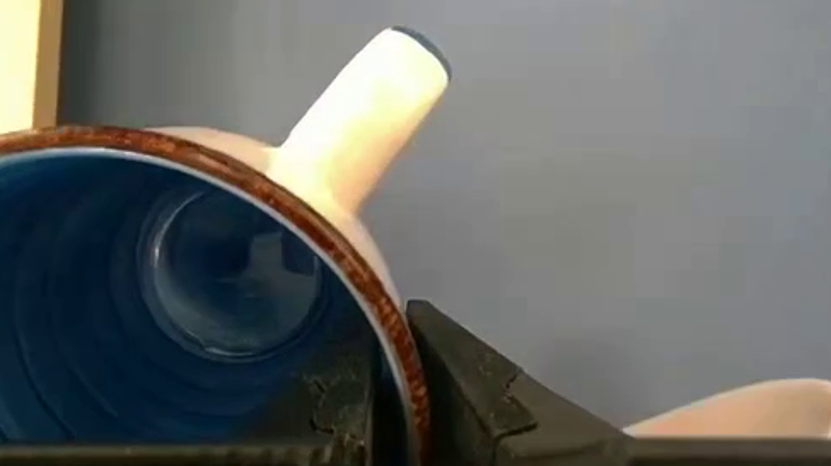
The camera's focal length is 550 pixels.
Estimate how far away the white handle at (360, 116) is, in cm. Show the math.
True size ≈ 1.7 cm
Endpoints: (325, 91), (402, 147)
Size in the image = √((402 - 325)² + (147 - 91)²) = 95 px
Distance = focal length × true size / size in the image = 550 × 1.7 / 95 = 9.8 cm
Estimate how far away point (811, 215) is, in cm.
18.8
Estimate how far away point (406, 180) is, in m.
0.21
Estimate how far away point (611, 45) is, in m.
0.21
